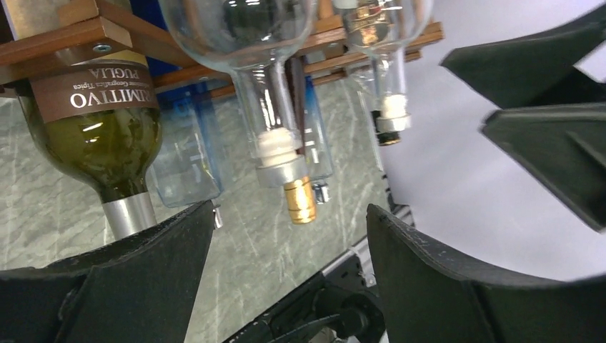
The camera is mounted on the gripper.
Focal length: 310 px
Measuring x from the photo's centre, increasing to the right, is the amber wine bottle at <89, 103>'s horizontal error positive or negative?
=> negative
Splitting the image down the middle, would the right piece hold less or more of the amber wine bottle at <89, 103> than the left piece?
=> less
